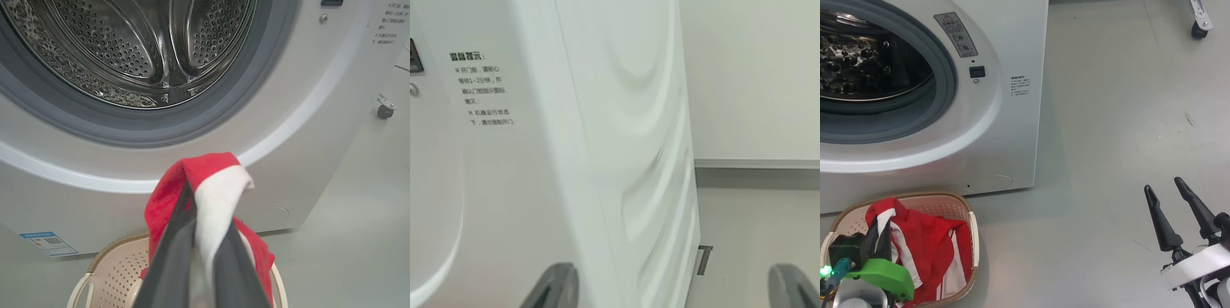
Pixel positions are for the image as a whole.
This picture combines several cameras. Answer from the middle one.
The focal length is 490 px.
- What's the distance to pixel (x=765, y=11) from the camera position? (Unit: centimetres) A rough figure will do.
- 82 cm
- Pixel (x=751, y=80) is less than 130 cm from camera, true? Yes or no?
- Yes
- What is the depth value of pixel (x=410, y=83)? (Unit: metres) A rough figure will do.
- 0.34 m
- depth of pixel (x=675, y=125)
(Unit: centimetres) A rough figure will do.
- 64 cm
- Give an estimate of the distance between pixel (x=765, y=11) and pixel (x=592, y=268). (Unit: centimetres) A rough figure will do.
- 61 cm
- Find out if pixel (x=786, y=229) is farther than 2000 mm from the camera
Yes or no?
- No
